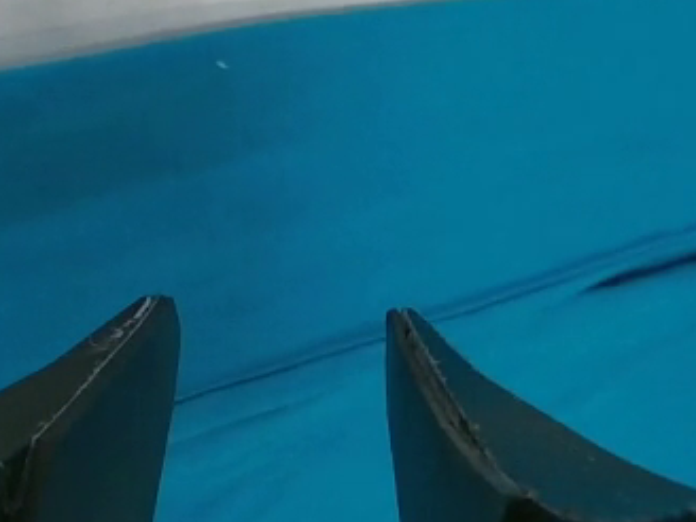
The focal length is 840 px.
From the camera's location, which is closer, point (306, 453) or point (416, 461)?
point (416, 461)

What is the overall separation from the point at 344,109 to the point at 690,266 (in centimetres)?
14.5

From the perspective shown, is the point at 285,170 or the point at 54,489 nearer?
the point at 54,489

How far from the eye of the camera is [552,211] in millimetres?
237

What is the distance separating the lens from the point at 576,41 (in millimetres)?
218

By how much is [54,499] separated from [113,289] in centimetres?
10.7

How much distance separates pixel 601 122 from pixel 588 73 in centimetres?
1.6

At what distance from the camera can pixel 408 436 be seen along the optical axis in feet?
0.391

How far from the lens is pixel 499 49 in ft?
0.679

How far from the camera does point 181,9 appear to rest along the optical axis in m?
0.167

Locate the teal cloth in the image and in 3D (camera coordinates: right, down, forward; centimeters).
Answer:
(332, 200), at (-0.4, -1.5, 20.1)

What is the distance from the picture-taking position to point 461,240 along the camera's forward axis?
0.226 metres

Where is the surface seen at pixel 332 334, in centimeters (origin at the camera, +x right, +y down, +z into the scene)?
(-0.4, 1.9, 21.9)

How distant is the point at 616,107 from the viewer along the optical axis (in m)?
0.233

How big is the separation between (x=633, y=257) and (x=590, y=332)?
0.088 feet

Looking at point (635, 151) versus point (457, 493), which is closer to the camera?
point (457, 493)

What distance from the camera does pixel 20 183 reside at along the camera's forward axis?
0.166m

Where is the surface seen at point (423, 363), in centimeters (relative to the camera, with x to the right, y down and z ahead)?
(1.0, 1.4, 11.4)
